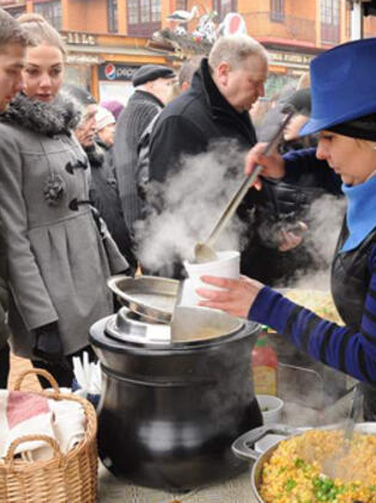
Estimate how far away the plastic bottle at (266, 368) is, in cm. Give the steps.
Opposite edges: (266, 334), (264, 394)
Physical size: about 20.3 cm
Size in the image = sqrt((266 - 264)^2 + (394 - 334)^2) = 60 px
Focal length: about 620 px
Depth = focal length * physical size / size in the image = 620 * 20.3 / 60 = 209.8 cm
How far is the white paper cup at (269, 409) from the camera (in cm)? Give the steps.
Opposite edges: (266, 394), (266, 424)
Physical size: about 9.6 cm
Size in the image = 424 - 394 = 30 px
Depth = focal length * physical size / size in the image = 620 * 9.6 / 30 = 198.4 cm
